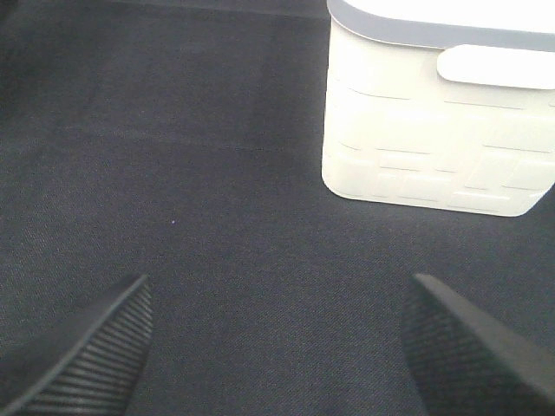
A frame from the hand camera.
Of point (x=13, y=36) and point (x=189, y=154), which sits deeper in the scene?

point (x=13, y=36)

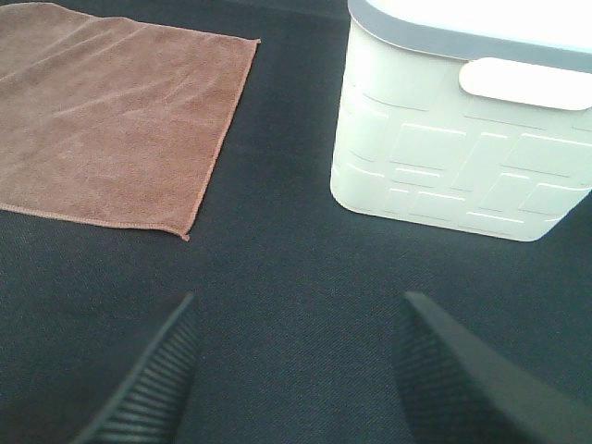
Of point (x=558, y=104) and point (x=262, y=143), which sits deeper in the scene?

point (x=262, y=143)

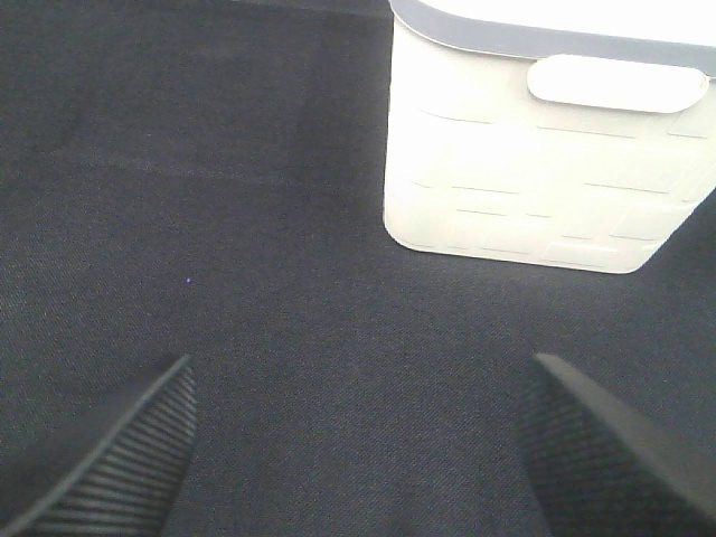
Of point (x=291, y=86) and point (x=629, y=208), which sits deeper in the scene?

point (x=291, y=86)

